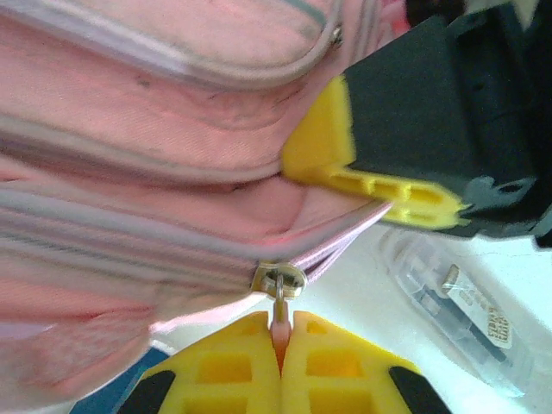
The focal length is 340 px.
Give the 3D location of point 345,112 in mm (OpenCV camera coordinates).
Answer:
(21, -28, 102)

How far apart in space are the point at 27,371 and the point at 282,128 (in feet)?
0.393

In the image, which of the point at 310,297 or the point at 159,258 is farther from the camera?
the point at 310,297

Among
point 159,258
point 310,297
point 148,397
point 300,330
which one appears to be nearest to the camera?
point 148,397

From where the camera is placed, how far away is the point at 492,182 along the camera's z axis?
0.271 feet

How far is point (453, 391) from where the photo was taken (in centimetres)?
22.9

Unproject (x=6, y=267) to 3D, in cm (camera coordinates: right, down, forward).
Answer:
(-7.6, 1.8, 9.4)

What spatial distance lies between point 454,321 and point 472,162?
0.183 metres

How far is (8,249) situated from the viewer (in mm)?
93

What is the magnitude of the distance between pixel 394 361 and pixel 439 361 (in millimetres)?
201

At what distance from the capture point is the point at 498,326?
0.763 ft

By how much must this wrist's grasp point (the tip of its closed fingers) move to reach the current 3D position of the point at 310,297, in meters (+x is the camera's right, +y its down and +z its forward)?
(0.018, 0.020, 0.108)

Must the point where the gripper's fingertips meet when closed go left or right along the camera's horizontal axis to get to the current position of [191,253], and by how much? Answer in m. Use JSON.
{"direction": "left", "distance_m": 0.027}

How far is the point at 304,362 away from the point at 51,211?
7.9cm

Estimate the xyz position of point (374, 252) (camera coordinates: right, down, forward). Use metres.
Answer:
(0.065, 0.032, 0.226)

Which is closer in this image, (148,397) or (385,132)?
(148,397)

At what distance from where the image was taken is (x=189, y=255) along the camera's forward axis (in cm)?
10.2

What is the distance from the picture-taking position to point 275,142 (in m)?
0.133

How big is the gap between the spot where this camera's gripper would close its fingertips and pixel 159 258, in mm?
42

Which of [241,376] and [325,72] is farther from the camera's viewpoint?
[325,72]

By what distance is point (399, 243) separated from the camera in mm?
231

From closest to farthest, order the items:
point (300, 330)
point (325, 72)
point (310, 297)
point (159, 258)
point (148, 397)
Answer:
point (148, 397) < point (300, 330) < point (159, 258) < point (325, 72) < point (310, 297)

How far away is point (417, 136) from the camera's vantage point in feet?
0.295

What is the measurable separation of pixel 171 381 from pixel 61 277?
0.060 meters

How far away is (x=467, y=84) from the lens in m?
0.094

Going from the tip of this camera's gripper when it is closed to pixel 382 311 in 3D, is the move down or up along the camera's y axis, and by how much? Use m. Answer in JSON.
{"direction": "down", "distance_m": 0.035}

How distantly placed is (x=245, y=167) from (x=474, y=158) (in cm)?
7.2
